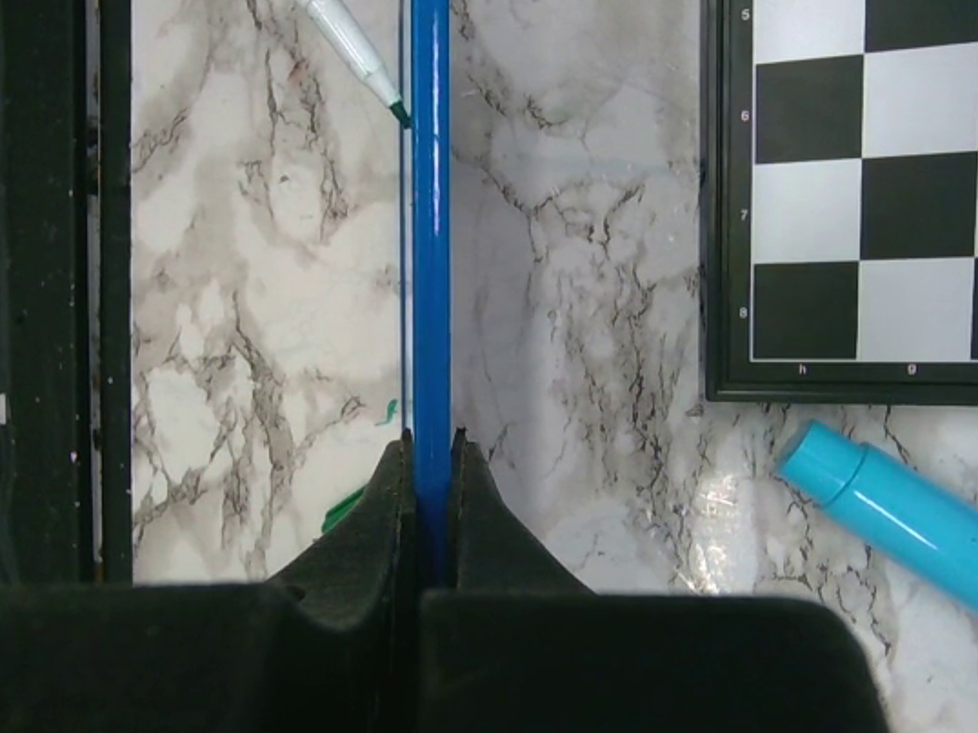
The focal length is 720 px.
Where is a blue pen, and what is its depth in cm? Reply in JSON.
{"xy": [911, 528], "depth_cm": 24.4}
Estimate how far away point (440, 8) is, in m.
0.104
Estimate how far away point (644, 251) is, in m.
0.290
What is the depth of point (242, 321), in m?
0.343
